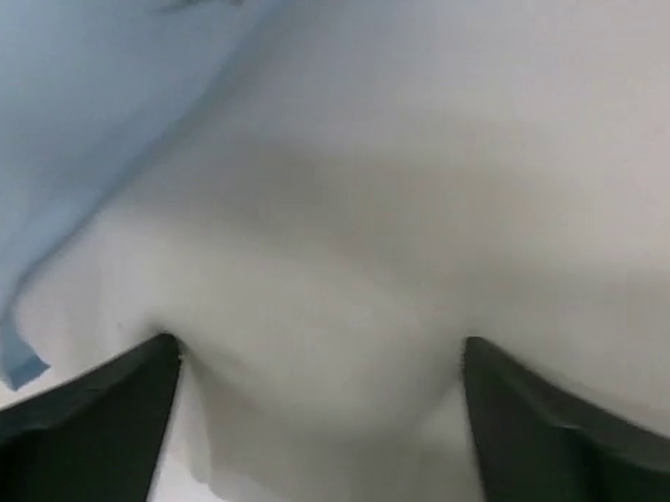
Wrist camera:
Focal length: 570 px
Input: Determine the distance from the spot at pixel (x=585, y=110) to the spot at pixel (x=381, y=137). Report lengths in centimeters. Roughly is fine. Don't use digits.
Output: five centimetres
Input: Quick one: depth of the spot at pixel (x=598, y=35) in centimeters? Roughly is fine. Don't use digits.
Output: thirteen centimetres
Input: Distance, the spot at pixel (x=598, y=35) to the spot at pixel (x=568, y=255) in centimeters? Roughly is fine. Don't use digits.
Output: five centimetres
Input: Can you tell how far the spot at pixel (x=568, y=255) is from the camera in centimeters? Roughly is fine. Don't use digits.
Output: thirteen centimetres
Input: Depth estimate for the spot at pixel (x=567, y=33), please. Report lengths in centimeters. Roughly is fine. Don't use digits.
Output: thirteen centimetres
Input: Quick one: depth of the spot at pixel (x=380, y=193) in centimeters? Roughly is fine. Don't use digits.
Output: fourteen centimetres
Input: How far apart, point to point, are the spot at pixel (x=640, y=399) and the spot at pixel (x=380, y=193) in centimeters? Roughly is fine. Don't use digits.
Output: eight centimetres
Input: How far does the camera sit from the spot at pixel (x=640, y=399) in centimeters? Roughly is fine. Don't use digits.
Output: thirteen centimetres
